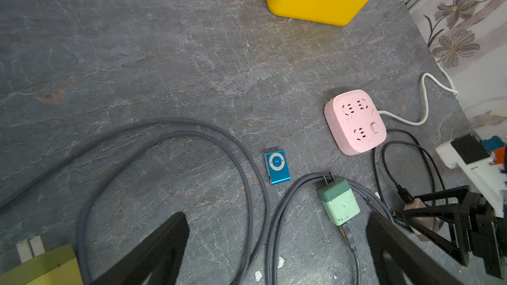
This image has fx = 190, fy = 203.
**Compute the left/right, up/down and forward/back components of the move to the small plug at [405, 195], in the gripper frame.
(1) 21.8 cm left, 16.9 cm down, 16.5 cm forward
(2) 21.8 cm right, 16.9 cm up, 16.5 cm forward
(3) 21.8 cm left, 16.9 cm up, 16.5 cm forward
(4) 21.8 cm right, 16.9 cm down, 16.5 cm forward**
4

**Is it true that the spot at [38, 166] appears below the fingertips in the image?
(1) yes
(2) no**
2

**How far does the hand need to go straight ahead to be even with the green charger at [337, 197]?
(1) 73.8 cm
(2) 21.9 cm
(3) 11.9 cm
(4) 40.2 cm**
3

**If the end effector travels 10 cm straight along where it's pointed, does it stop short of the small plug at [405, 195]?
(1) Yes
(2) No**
1

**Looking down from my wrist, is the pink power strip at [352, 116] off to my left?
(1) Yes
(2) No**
2

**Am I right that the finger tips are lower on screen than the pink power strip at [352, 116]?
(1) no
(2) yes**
2

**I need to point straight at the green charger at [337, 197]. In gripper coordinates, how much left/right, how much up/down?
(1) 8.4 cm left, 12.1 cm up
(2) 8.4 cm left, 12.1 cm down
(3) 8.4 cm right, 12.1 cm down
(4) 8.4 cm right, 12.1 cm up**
3

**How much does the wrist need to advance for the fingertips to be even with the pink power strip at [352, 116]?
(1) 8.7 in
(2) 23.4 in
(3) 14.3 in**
1

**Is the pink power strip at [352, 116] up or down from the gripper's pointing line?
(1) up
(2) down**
2

